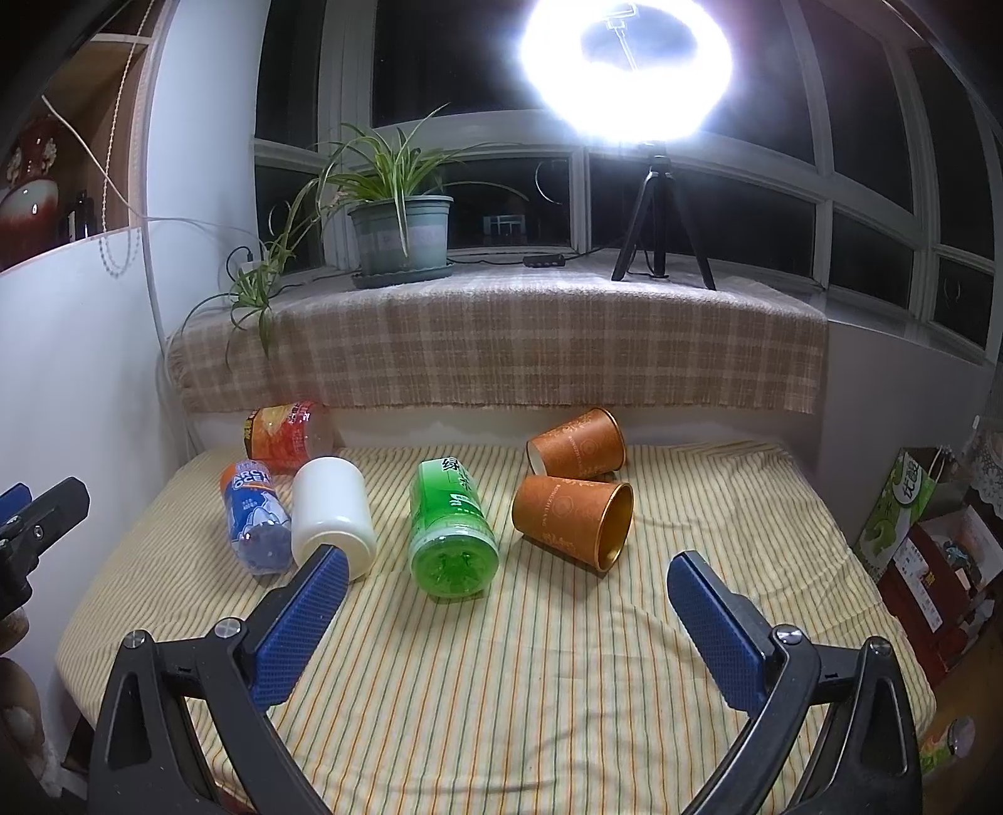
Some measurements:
Q1. Reading the objects left to right like words in a sentence, does the green cup at x=450, y=527 come before or after the red-labelled cup at x=289, y=433? Format: JSON
A1. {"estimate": "after"}

Q2. If the image is given a quarter turn counterclockwise, would the green cup at x=450, y=527 end up below or above the red-labelled cup at x=289, y=433? Format: JSON
A2. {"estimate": "above"}

Q3. Would someone who claims the blue-labelled cup at x=254, y=515 lies right of the image centre be mistaken? Format: JSON
A3. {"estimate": "yes"}

Q4. Compared with the left side of the image, does the right side show more or less of the blue-labelled cup at x=254, y=515? Format: JSON
A4. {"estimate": "less"}

